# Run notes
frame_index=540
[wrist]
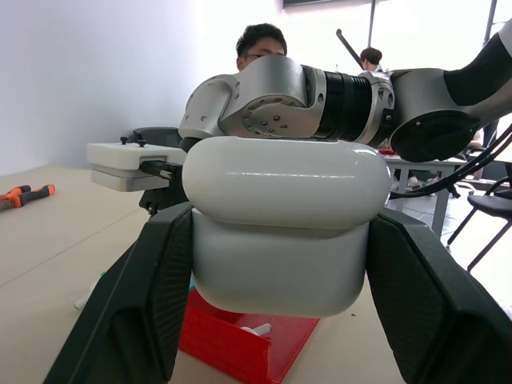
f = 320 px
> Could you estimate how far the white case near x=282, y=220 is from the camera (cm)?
7.9 centimeters
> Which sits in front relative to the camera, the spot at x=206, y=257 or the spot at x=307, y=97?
The spot at x=206, y=257
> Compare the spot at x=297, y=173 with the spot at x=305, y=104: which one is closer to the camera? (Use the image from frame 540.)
The spot at x=297, y=173
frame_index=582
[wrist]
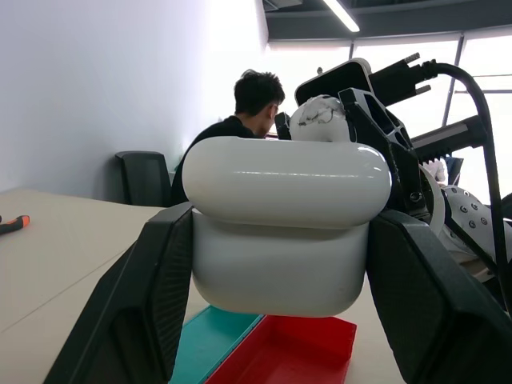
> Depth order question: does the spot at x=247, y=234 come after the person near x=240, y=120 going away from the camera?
No
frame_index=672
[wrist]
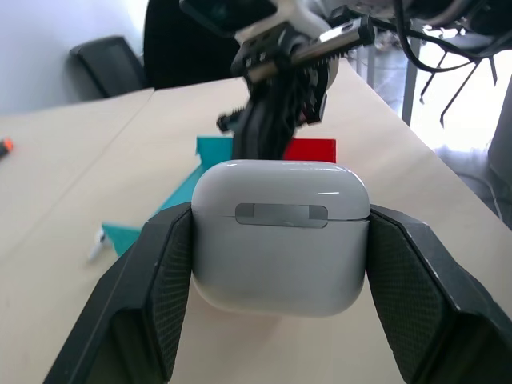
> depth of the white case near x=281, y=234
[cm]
8.7 centimeters
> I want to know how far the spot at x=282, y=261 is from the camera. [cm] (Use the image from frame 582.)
8.5 centimeters
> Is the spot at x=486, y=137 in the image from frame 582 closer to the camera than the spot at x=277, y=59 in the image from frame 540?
Yes
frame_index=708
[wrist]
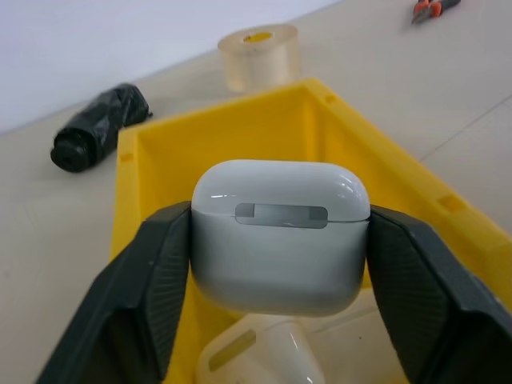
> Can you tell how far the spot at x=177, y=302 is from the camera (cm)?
7.7 centimeters
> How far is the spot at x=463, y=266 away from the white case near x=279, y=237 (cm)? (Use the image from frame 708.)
4.2 centimeters
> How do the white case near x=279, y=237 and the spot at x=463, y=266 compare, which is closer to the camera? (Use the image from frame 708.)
The spot at x=463, y=266
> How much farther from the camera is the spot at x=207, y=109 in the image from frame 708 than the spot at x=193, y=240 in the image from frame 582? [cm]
9.5 centimeters
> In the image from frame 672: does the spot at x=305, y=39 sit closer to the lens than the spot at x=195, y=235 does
No
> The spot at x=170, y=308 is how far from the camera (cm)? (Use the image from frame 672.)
7.1 centimeters
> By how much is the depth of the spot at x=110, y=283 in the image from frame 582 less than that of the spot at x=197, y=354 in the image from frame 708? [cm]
8.7 centimeters
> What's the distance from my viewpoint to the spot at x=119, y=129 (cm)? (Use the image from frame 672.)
59.2 centimeters
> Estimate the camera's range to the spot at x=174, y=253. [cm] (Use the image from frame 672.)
7.6 centimeters
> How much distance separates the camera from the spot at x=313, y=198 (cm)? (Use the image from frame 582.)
7.7 centimeters
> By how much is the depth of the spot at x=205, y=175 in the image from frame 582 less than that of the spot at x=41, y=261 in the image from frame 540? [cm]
27.3 centimeters
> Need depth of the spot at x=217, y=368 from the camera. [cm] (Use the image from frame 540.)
20.6 centimeters
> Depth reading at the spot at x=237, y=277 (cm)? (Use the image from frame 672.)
8.9 centimeters
